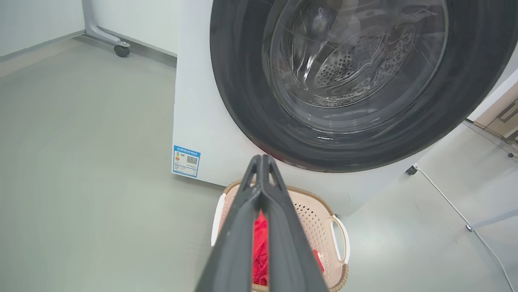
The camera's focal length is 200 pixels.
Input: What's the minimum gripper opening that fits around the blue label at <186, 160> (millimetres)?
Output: Approximately 74 mm.
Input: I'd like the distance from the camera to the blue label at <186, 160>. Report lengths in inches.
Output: Approximately 21.9 in.
